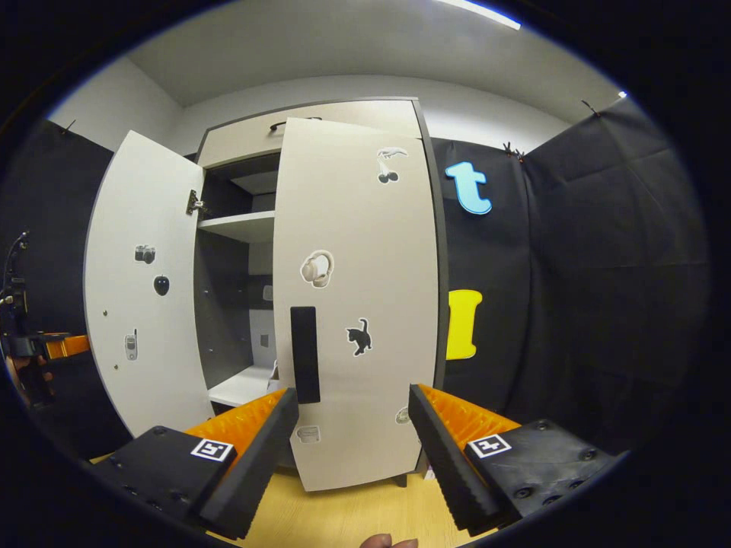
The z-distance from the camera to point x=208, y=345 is 46.1 cm.
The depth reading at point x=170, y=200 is 33.9 cm.
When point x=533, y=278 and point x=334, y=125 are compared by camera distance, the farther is point x=533, y=278.
